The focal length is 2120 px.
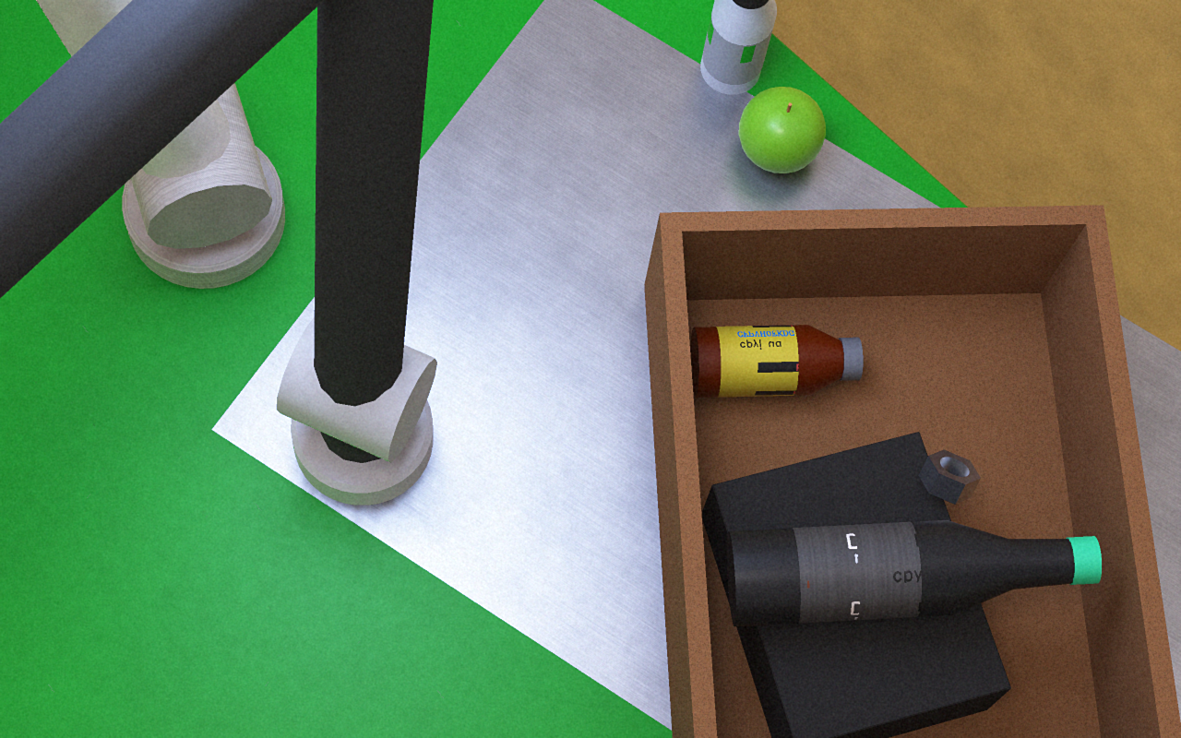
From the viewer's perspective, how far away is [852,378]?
4.817ft

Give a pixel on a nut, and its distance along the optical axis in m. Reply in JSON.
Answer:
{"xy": [949, 477], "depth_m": 1.373}

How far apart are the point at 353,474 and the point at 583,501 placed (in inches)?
6.27

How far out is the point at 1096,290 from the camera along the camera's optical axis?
1.403m

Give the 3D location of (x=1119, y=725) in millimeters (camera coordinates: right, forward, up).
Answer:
(343, 1373, -231)

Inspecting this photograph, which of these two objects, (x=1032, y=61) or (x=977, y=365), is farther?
(x=1032, y=61)

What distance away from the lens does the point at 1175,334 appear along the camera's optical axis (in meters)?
2.080

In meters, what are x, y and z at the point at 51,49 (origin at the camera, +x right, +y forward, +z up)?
(-0.395, 1.554, 0.234)

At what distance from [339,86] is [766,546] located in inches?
17.29

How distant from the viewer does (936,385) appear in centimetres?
149.8

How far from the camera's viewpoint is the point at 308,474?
56.08 inches

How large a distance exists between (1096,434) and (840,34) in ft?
2.815

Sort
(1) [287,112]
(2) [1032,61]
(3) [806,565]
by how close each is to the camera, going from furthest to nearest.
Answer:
(2) [1032,61]
(1) [287,112]
(3) [806,565]

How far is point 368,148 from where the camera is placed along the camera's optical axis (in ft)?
3.537

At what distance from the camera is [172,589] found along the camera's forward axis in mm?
1414

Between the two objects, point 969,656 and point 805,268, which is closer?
point 969,656

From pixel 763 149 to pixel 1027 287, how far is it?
21.3cm

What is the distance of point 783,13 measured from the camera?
2.227m
